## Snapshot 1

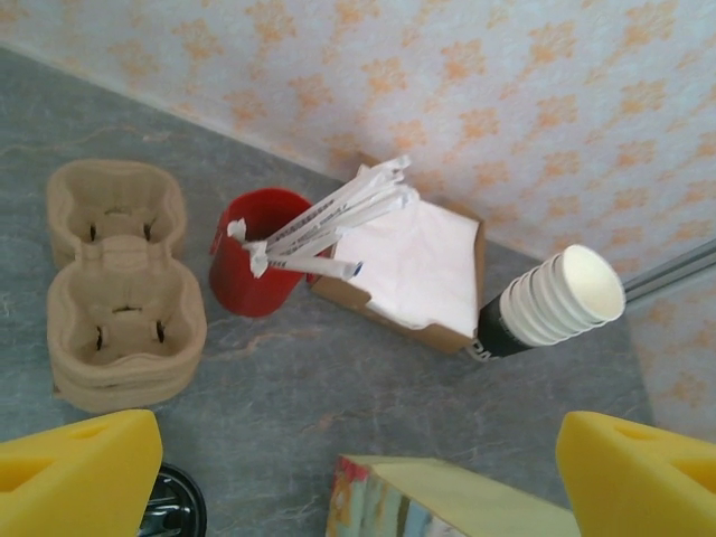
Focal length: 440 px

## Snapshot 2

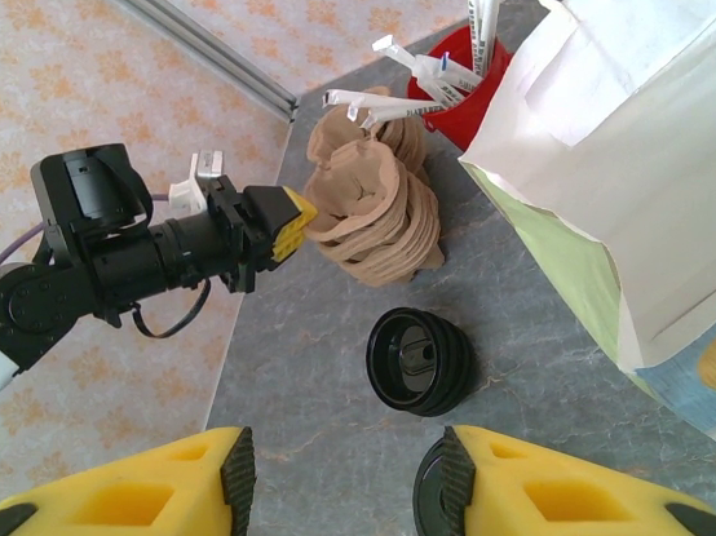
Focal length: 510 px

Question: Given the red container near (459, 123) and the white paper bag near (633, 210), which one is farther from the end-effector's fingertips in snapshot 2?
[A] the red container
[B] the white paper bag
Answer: [A]

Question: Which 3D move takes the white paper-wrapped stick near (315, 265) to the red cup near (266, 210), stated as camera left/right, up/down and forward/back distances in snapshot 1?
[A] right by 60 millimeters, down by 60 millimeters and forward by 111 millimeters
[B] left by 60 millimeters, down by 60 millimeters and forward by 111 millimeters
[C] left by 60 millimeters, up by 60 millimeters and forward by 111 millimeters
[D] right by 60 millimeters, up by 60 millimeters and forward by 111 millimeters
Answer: [C]

